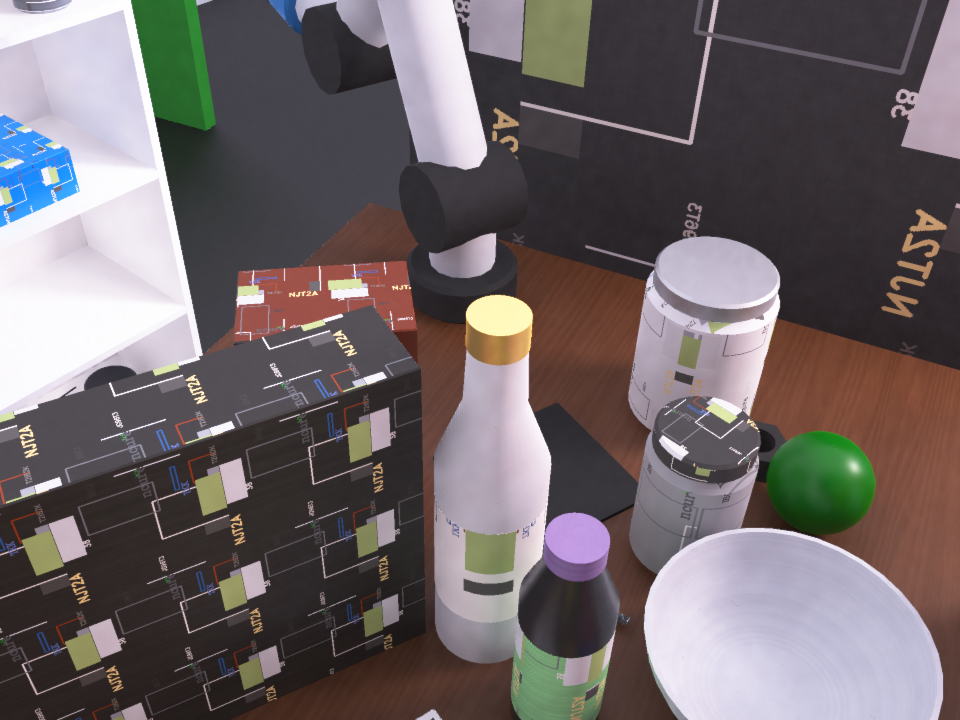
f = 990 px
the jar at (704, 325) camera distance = 64.2 cm
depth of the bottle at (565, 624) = 46.4 cm
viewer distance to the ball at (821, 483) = 61.1 cm
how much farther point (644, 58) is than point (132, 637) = 39.2 cm
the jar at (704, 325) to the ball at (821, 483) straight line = 12.2 cm
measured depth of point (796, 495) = 61.9 cm
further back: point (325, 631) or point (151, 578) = point (325, 631)
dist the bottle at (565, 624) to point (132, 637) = 20.3 cm
